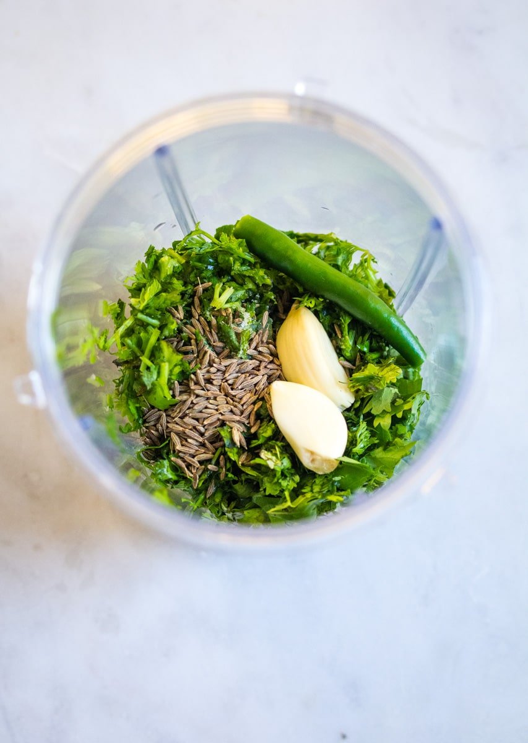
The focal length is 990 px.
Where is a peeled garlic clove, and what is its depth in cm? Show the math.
Pixel: (312, 356)
Edges: (286, 317), (345, 408)
Apparent size = √((345 - 286)² + (408 - 317)²) = 108 px
Physical size ≈ 2.5 cm
Depth = focal length · physical size / apparent size = 990 · 2.5 / 108 = 22.9 cm
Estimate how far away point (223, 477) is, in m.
0.231
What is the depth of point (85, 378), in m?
0.231
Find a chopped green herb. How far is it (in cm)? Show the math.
Pixel: (227, 335)
Edges: (105, 302), (397, 463)
Apparent size = √((397 - 105)² + (463 - 302)²) = 333 px
Physical size ≈ 7.8 cm
Depth = focal length · physical size / apparent size = 990 · 7.8 / 333 = 23.2 cm
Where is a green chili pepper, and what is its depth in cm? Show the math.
Pixel: (330, 285)
Edges: (239, 220), (424, 353)
Apparent size = √((424 - 239)² + (353 - 220)²) = 228 px
Physical size ≈ 5.3 cm
Depth = focal length · physical size / apparent size = 990 · 5.3 / 228 = 23.0 cm
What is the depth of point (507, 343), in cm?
26.0
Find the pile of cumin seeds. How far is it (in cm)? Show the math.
Pixel: (213, 394)
Edges: (192, 485), (235, 314)
Apparent size = √((235 - 192)² + (485 - 314)²) = 176 px
Physical size ≈ 4.2 cm
Depth = focal length · physical size / apparent size = 990 · 4.2 / 176 = 23.6 cm
